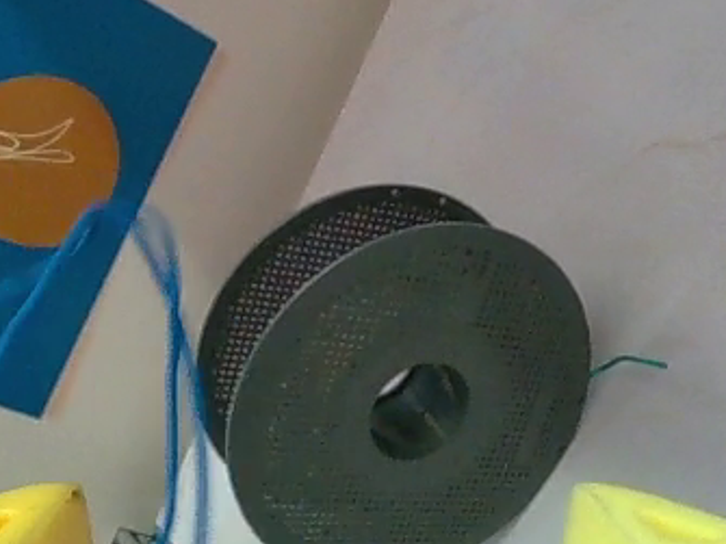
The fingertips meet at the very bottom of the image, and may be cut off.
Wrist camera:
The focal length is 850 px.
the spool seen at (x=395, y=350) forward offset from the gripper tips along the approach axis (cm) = 26.4
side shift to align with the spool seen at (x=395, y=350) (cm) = 3.3 right
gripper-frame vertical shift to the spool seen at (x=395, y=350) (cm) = 16.3 down
